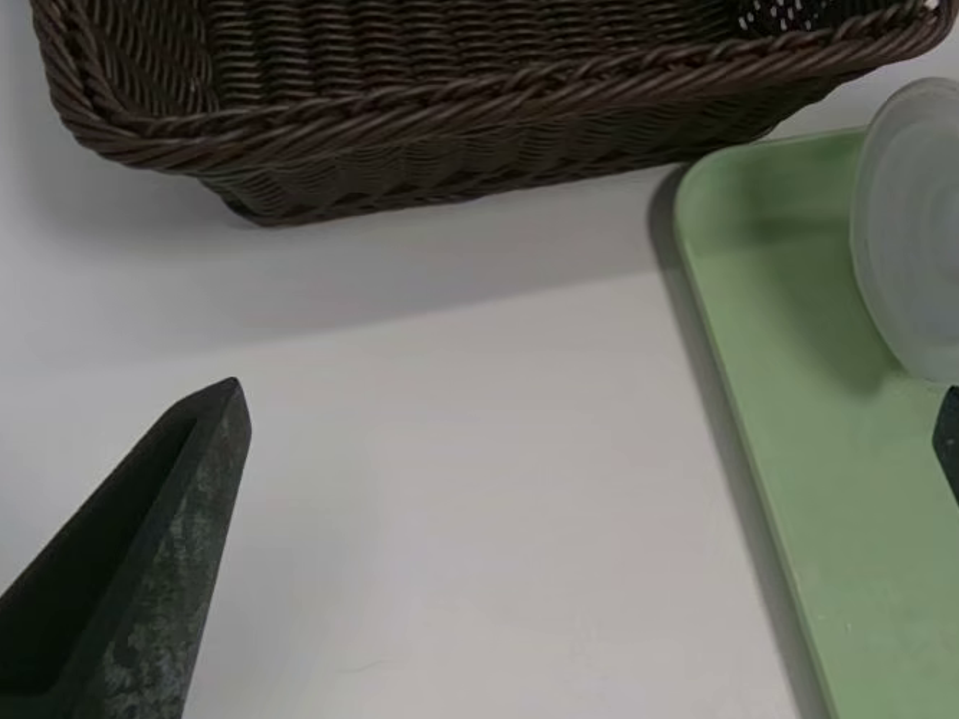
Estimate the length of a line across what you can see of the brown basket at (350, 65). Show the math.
Actual size ≈ 25.9 cm
Edges: (46, 70), (870, 70)
Size in pixels = 870 - 46 = 824 px
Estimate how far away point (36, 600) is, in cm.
8.2
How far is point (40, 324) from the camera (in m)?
0.36
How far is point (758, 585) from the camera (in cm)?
33.3
